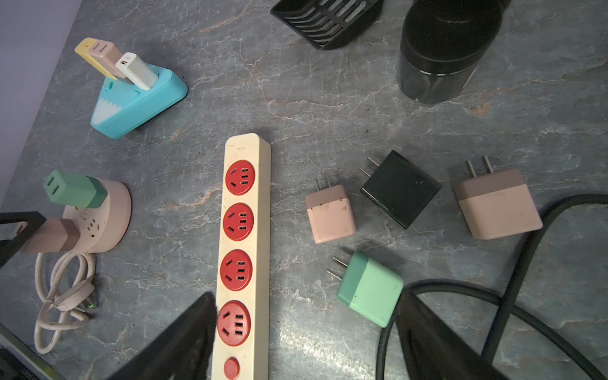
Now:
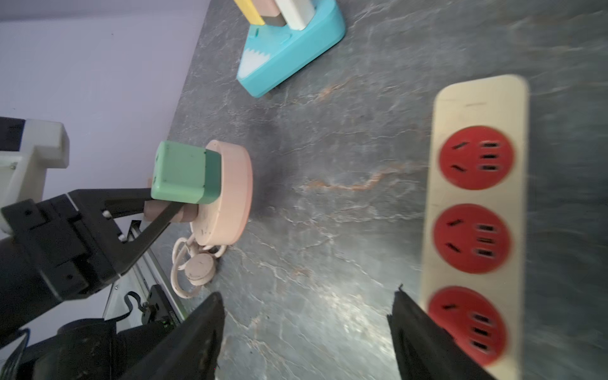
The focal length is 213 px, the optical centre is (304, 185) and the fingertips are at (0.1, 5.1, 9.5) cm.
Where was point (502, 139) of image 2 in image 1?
[250, 167]
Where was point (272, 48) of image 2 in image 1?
[123, 101]
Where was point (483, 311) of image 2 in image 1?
[242, 259]
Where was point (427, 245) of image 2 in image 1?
[221, 231]
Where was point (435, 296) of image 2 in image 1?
[224, 259]
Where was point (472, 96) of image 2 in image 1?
[240, 144]
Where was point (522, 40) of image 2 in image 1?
[272, 111]
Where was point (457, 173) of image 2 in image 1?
[232, 187]
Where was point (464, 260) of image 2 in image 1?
[235, 234]
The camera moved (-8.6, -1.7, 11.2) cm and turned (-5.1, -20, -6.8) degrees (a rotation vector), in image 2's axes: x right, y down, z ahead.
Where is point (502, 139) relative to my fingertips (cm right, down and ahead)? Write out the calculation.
Match in image 1: (250, 167)
Lens distortion: small
Corrected for the turn = (250, 167) rotated by (5.1, 20, 6.8) degrees = (329, 146)
Shift in x = 329 - 502 = -173 px
Pixels from centre = 329 - 304 = 25 px
Depth = (focal length × move right - pixels from centre × move ahead) / shift = (213 × (-8.6) - 25 × 11.2) / (-173) = (-1831.8 - 280) / (-173) = -2111.8 / (-173) = 12.2 cm
Right of the camera = (x - centre x) × depth / focal length = (502 - 304) × 12.2 / 213 = 11.3 cm
Down from the camera = (y - centre y) × depth / focal length = (139 - 185) × 12.2 / 213 = -2.6 cm
From the fingertips = (right, down, depth) - fingertips = (11.3, -2.6, 12.2) - (0.1, 5.1, 9.5) = (11.2, -7.7, 2.7) cm
If I closed now, would that point be between the fingertips? no
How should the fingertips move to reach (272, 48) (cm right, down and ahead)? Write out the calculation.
Match in image 1: (123, 101)
Lens distortion: small
Corrected for the turn = (123, 101) rotated by (5.1, 20, 6.8) degrees = (230, 82)
Shift in x = 230 - 272 = -42 px
Pixels from centre = 230 - 304 = -74 px
Depth = (focal length × move right - pixels from centre × move ahead) / shift = (213 × (-8.6) - (-74) × 11.2) / (-42) = (-1831.8 - (-828.8)) / (-42) = -1003 / (-42) = 23.9 cm
Right of the camera ≈ -3.6 cm
Down from the camera ≈ -14.4 cm
From the fingertips = (right, down, depth) - fingertips = (-3.6, -14.4, 23.9) - (0.1, 5.1, 9.5) = (-3.7, -19.5, 14.4) cm
If I closed now, would that point be between the fingertips? no
